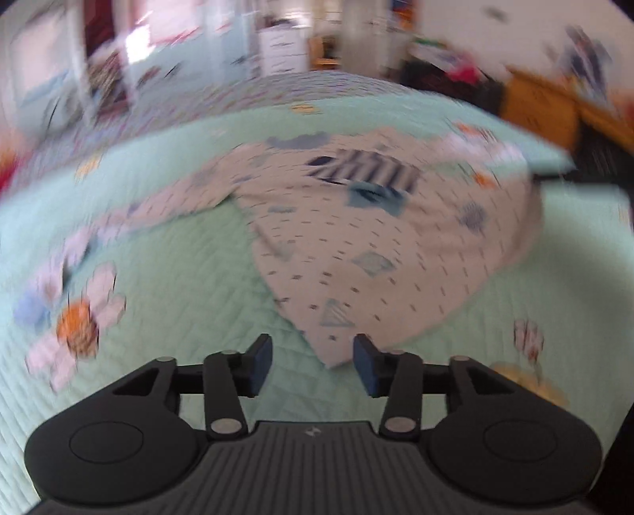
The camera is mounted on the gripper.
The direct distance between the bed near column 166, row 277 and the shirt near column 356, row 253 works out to 7.0 inches.
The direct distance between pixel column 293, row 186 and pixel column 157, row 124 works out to 24.8 inches.
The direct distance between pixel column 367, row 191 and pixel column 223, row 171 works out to 8.4 inches.
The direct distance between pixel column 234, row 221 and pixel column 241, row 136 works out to 12.2 inches.
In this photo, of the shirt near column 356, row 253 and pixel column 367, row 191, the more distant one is pixel column 367, row 191.
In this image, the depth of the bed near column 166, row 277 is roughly 9.8 inches.
